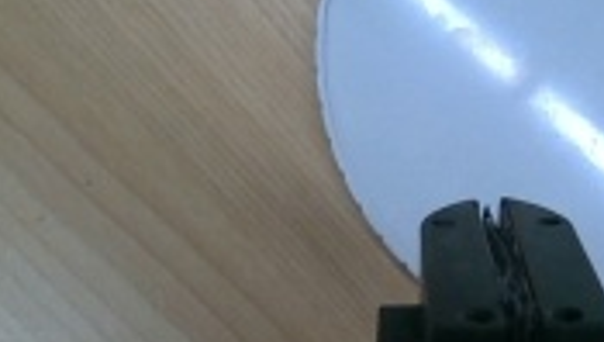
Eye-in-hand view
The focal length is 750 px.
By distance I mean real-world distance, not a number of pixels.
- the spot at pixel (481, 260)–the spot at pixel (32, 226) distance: 17.7cm
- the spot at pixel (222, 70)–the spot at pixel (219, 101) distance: 0.9cm
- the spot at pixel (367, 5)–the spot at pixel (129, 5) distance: 7.4cm
